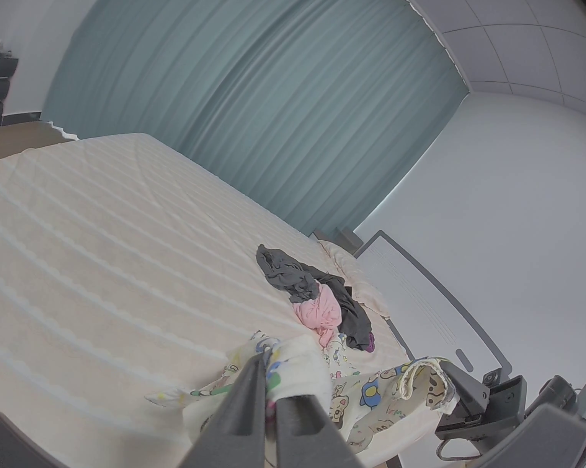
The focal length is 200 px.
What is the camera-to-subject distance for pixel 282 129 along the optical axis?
1.504 meters

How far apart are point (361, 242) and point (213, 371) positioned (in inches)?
72.77

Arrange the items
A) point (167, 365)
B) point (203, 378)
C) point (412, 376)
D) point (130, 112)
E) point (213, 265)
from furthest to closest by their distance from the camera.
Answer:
point (130, 112), point (213, 265), point (203, 378), point (167, 365), point (412, 376)

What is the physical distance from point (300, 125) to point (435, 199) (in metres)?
1.273

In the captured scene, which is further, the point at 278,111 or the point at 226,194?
the point at 278,111

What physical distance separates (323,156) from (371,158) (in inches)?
19.00

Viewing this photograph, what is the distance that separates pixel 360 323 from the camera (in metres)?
0.715

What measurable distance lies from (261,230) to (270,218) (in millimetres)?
349

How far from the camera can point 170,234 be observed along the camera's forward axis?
0.474 meters

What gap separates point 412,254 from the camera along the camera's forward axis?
144.8 centimetres

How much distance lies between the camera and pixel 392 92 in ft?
4.984

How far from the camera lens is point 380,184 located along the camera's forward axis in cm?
193.7

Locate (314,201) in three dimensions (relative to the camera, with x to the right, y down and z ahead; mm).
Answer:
(206, -302, 1867)

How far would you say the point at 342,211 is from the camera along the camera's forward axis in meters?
1.993

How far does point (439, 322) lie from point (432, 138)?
5.979ft

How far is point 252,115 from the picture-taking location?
55.19 inches

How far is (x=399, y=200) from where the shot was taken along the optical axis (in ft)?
6.052

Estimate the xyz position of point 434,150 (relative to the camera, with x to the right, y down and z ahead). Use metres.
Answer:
(1.453, -0.868, 1.754)

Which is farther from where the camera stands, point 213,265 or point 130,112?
point 130,112

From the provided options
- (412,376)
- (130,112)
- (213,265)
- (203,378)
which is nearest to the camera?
(412,376)

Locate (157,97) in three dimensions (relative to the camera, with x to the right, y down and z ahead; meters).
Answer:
(-0.996, -1.096, 1.156)

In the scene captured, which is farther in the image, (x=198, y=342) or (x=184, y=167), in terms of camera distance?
(x=184, y=167)

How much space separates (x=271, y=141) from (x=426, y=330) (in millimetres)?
1743
